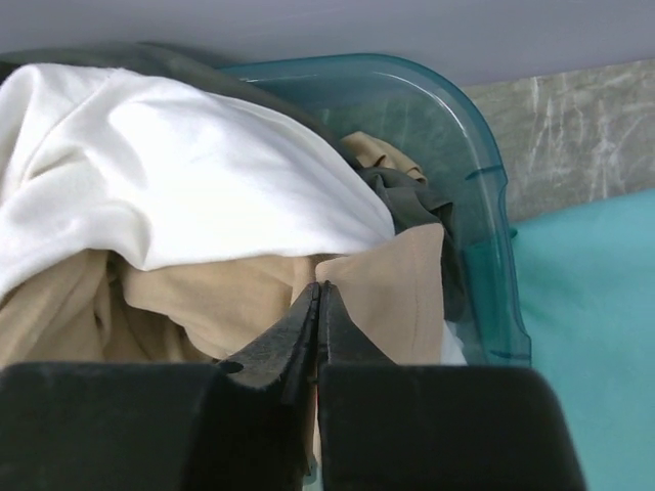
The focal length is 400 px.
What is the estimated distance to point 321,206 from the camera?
0.161 metres

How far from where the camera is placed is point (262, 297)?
177 millimetres

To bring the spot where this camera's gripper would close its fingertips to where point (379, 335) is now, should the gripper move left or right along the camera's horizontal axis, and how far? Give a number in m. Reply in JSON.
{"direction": "right", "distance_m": 0.023}

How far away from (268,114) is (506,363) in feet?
0.588

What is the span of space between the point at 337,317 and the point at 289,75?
17.8 centimetres

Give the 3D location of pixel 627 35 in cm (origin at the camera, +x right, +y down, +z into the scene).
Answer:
(20.0, -14.2, 27.2)

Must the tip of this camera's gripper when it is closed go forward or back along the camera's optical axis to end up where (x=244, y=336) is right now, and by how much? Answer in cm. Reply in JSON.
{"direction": "forward", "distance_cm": 2.5}

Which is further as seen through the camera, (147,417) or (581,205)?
(581,205)

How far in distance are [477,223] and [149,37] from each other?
20.6 cm

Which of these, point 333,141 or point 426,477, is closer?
point 426,477

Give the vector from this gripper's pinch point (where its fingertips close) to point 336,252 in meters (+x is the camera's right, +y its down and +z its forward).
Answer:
(0.005, -0.015, 0.002)

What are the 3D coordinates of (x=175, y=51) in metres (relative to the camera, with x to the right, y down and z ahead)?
(-0.091, -0.108, 0.225)

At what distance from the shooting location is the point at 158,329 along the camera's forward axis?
26.2 centimetres

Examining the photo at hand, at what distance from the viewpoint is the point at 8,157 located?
0.559 feet

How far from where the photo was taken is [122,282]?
0.202m

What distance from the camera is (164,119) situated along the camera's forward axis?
0.176m

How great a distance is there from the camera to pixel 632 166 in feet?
0.972

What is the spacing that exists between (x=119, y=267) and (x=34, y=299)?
3.9cm

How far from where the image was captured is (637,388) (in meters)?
0.245

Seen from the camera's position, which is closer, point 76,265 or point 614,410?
point 76,265

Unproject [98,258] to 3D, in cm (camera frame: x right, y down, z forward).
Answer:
(-10.7, 0.7, 18.1)

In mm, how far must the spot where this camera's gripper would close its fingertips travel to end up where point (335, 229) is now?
25

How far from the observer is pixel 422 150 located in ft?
0.973

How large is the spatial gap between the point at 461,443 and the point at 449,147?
28.5 cm

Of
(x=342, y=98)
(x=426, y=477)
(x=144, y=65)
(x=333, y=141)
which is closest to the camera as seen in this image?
(x=426, y=477)

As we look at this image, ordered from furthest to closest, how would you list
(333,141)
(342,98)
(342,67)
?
(342,98), (333,141), (342,67)

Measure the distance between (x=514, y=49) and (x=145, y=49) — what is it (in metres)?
0.231
